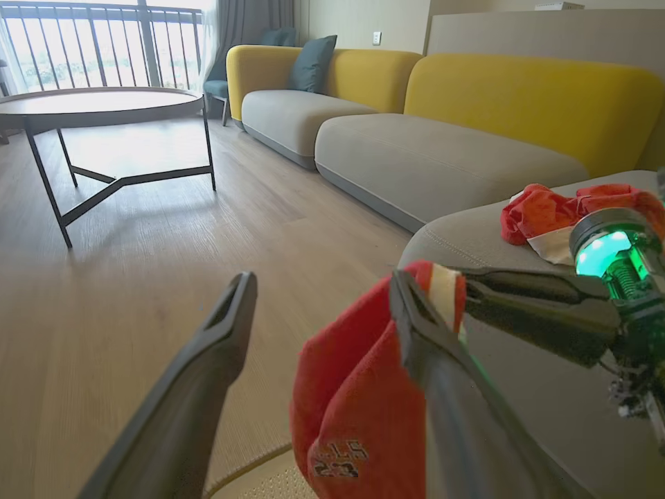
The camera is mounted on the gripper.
If I'm looking through this camera, how far away is the grey seat @ (467, 236)?
0.641 meters

how far the hanging clothing @ (364, 403) from the grey seat @ (467, 236)
0.562 meters

How do the yellow-backed sofa @ (447, 138) and the hanging clothing @ (364, 403) compare, which is closer to the camera?
The hanging clothing

which one is more distant point (505, 250) or point (136, 310)
Point (136, 310)

distance camera point (484, 42)
1.777 meters

Distance from camera to point (60, 430): does it exceed 1.5 meters? True or false?
False

